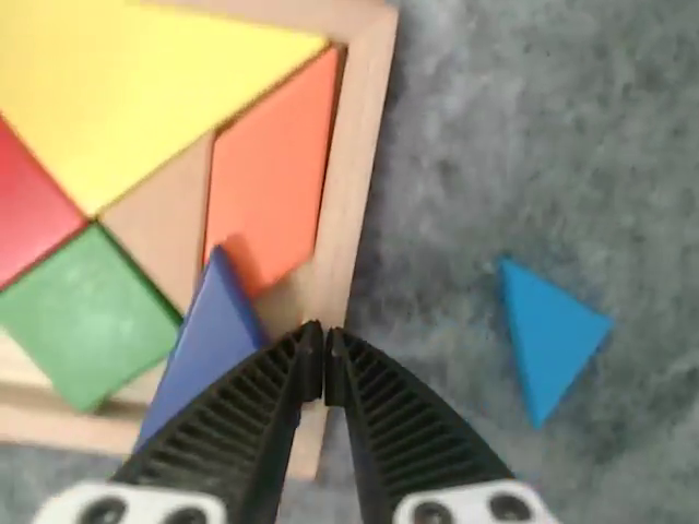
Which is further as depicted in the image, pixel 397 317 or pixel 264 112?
pixel 397 317

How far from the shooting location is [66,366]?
0.403 ft

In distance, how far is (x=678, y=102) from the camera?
0.397 ft

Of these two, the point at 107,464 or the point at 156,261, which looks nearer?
the point at 156,261

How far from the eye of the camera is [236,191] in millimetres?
115

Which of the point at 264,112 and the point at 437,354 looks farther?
the point at 437,354

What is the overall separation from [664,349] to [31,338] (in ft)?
0.536

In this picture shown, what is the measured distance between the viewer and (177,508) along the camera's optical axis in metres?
0.072

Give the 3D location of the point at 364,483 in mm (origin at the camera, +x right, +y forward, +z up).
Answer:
(4, 89, -41)

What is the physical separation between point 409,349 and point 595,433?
0.058 metres

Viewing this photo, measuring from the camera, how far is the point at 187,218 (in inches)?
4.59

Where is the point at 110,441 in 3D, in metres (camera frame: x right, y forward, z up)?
(-0.060, 0.128, -0.048)

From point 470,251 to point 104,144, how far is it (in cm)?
9.1

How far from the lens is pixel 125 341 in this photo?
0.121 metres

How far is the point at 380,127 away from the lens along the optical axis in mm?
121

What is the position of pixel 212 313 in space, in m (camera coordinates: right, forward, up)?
(-0.030, 0.114, -0.013)

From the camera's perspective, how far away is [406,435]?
0.093 metres

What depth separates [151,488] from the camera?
2.98 inches

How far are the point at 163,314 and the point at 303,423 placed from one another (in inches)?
1.75

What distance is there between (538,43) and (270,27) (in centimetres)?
6.3
